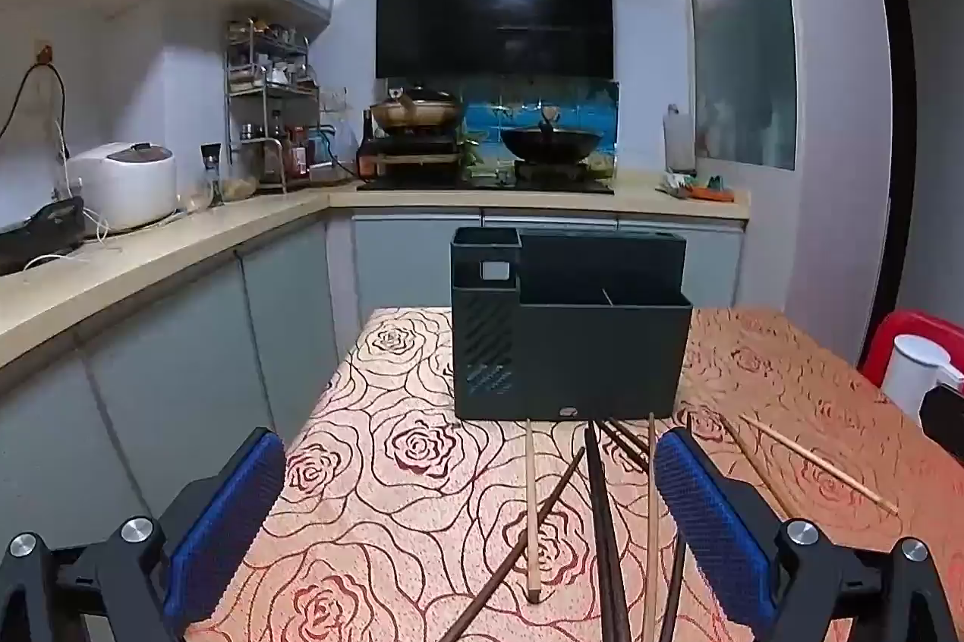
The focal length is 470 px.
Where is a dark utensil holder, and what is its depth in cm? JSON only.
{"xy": [570, 324], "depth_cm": 37.8}
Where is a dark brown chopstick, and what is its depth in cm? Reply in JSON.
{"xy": [468, 615], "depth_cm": 22.0}
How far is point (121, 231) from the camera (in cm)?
85.8
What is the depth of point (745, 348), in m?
0.537
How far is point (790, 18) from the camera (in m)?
0.743
